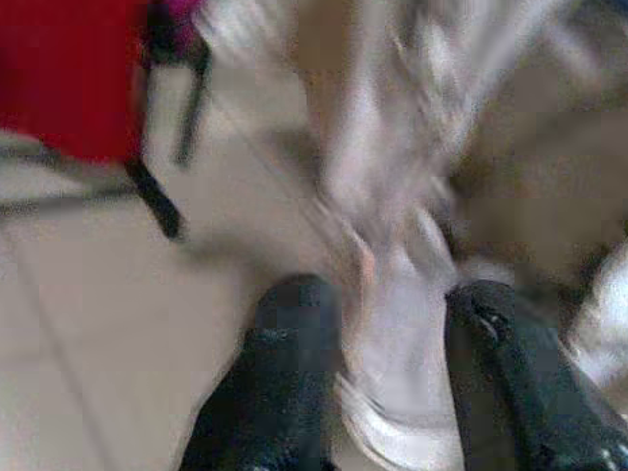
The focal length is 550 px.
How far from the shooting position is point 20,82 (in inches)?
35.38

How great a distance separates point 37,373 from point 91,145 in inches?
15.56

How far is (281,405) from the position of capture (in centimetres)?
6.4

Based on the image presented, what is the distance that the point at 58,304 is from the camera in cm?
85.9

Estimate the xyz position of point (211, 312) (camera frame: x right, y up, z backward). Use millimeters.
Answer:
(-169, -130, -921)

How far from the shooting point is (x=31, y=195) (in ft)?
3.22

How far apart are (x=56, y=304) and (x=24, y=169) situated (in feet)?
0.99

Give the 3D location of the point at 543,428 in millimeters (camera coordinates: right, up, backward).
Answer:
(26, -22, -60)

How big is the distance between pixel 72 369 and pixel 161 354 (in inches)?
4.90

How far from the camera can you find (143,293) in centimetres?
90.7

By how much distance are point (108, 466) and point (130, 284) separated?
28.8 centimetres

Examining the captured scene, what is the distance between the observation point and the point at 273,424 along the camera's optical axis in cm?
6.2

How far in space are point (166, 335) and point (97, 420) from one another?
0.16 meters

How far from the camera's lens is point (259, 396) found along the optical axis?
0.220 feet

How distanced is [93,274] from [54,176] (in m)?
0.24

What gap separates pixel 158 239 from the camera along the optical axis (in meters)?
0.99

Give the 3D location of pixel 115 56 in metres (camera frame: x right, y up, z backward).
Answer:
(-0.297, 0.268, -0.857)

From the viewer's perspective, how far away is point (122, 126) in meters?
0.95
